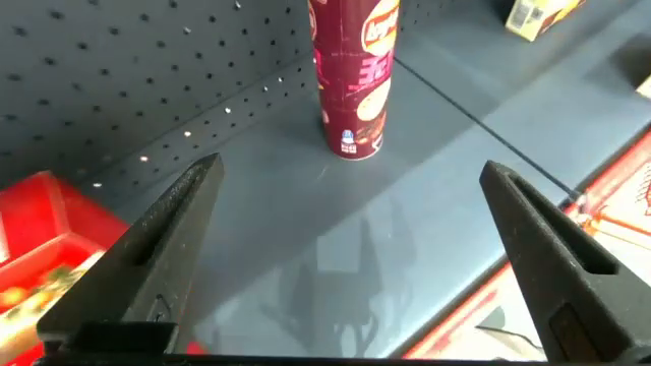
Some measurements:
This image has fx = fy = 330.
Depth estimate for the point at (171, 129), please. (Unit: millimetres) No need to be exact.
308mm
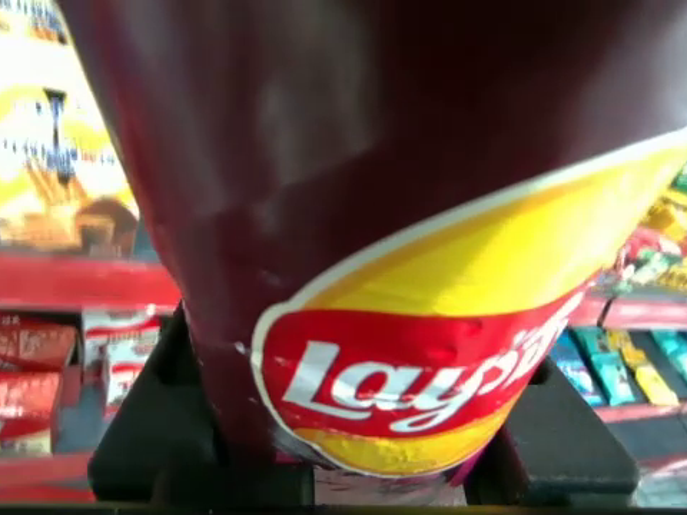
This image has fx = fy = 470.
Depth estimate for the point at (192, 487), please. (Unit: millimetres) No need to be exact.
67mm
